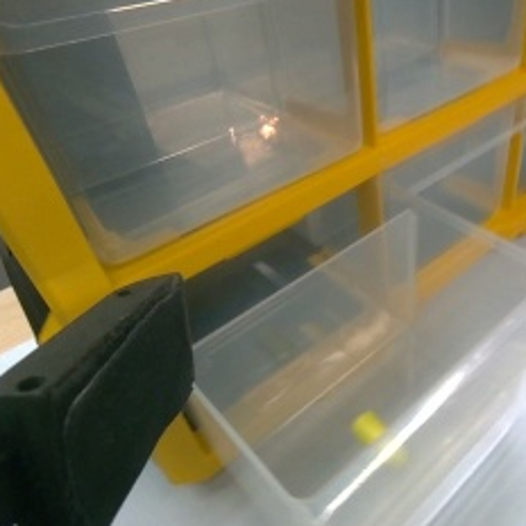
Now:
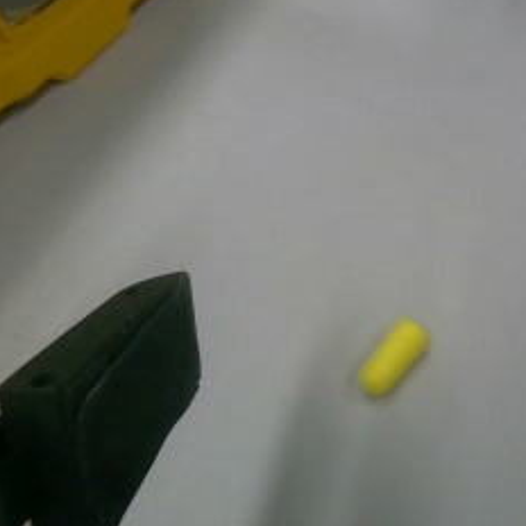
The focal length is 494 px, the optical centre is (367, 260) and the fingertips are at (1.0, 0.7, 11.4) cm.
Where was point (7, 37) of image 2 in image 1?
[511, 206]
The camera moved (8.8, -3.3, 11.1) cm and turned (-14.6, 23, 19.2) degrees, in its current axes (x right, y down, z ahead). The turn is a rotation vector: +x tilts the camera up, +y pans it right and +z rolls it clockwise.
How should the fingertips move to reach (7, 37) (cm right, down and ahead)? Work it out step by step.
Match in image 1: (511, 206)
Lens distortion: small
Corrected for the turn = (511, 206) rotated by (14.6, -23, -19.2) degrees = (265, 62)
Shift in x = 265 - 7 = 258 px
Pixels from centre = 265 - 367 = -102 px
Depth = (focal length * move right - pixels from centre * move ahead) / shift = (494 * 8.8 - (-102) * 11.1) / 258 = (4347.2 - (-1132.2)) / 258 = 5479.4 / 258 = 21.2 cm
Right of the camera ≈ -15.6 cm
Down from the camera ≈ -9.7 cm
From the fingertips = (right, down, depth) - fingertips = (-15.6, -9.7, 21.2) - (1.0, 0.7, 11.4) = (-16.6, -10.4, 9.8) cm
Between the fingers? no
